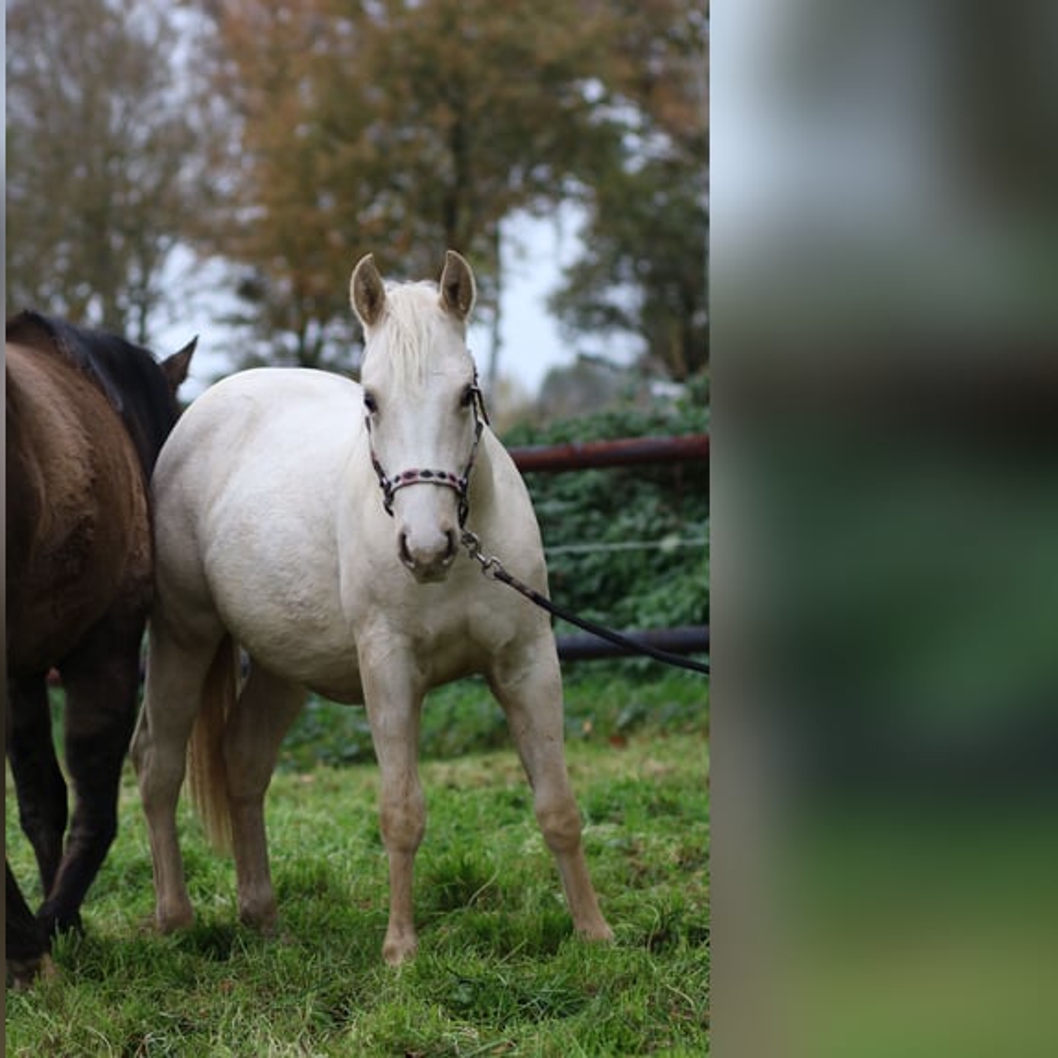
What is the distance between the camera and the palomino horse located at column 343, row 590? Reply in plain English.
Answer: The depth is 4.15 m.
